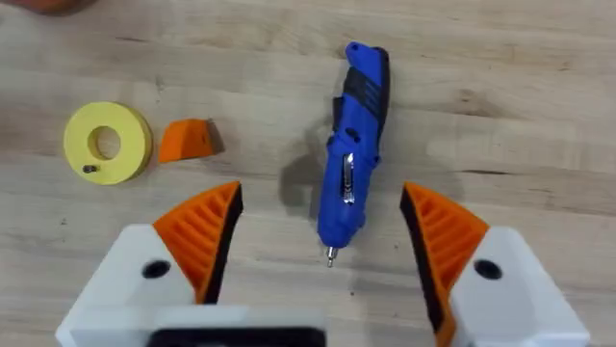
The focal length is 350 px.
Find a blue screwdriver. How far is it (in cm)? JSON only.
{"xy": [362, 104], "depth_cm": 34.7}
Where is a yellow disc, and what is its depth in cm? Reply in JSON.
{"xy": [99, 115], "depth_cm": 37.7}
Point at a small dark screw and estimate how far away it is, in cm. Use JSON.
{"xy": [90, 169], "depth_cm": 37.6}
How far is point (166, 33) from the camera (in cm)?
38.4
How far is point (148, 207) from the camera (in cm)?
40.0
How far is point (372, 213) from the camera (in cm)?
39.4
